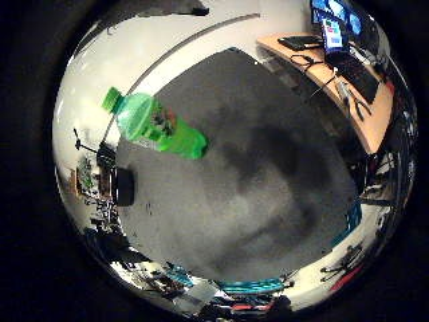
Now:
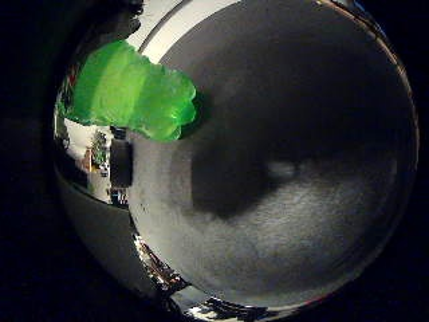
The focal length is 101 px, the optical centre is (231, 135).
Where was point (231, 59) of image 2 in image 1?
[198, 128]
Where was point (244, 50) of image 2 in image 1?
[203, 123]
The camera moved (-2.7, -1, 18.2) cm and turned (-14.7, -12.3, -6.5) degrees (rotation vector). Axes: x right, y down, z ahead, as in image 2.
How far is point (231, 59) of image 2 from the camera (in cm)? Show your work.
In image 1: (198, 128)
Lens distortion: too large to triangulate
Depth ~ 10.7 cm
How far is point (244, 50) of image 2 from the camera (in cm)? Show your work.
In image 1: (203, 123)
Lens distortion: too large to triangulate
Depth ~ 10.0 cm
